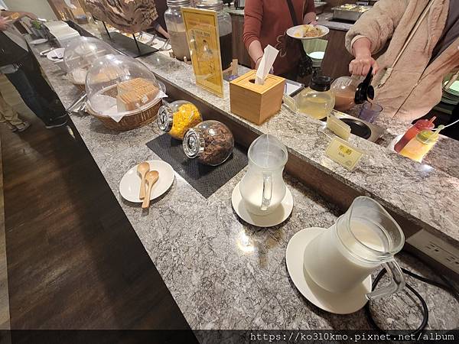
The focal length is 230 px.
The breadth of the wooden tissue box seen at column 256, row 97 is about 15.7cm.
The Euclidean distance from the wicker bread basket seen at column 128, row 118 to the wooden tissue box seen at column 256, row 97 measures 51.4cm.
Along the camera's viewing axis, the wooden tissue box seen at column 256, row 97 is 64.9cm out.
From the image, the width of the glass pitcher seen at column 356, row 250 is estimated at 16.6cm.
Depth comparison of the glass pitcher seen at column 356, row 250 and the wicker bread basket seen at column 128, row 118: the farther is the wicker bread basket.
